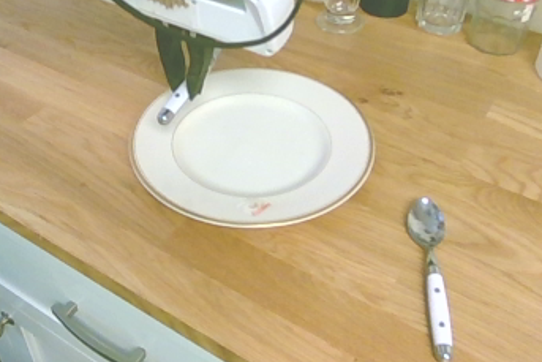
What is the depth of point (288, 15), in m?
0.508
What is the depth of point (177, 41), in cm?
57.6
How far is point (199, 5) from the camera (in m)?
0.520
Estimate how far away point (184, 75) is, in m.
0.612
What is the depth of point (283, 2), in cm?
49.3
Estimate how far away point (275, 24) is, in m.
0.491
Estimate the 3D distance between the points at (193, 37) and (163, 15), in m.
0.033
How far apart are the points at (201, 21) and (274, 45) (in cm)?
6.9
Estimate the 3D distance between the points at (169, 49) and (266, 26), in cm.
12.8
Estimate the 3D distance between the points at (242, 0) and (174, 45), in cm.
10.6
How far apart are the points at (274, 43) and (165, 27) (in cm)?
11.7
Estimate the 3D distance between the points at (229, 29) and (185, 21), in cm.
4.4
